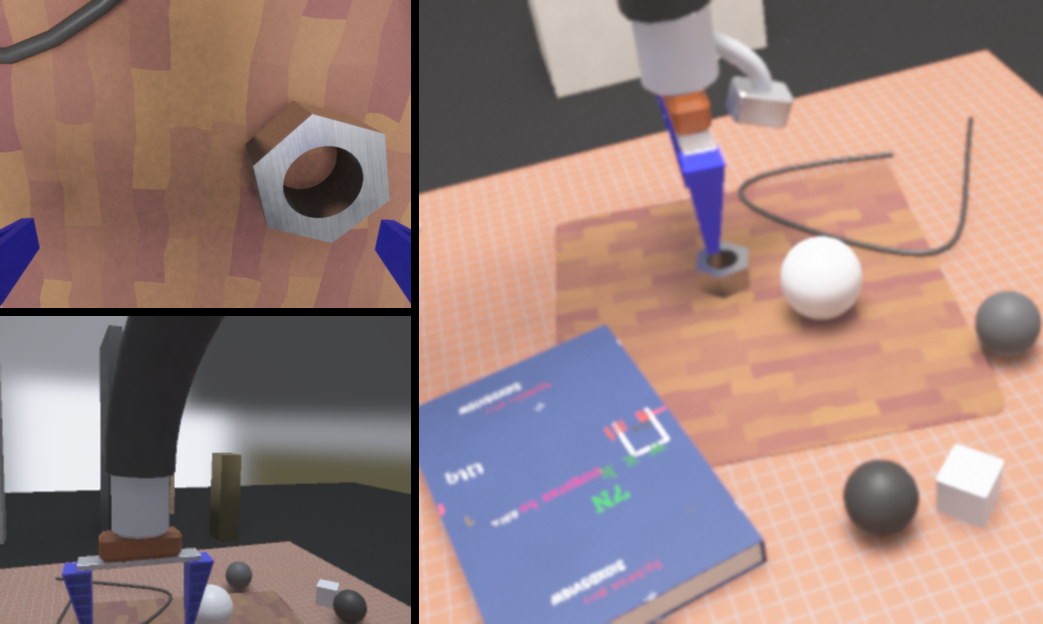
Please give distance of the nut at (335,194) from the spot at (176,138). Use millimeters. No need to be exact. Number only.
58
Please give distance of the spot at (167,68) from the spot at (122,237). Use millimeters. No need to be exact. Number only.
68
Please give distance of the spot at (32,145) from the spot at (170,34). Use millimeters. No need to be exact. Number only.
62
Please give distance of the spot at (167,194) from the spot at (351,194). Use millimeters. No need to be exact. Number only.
64
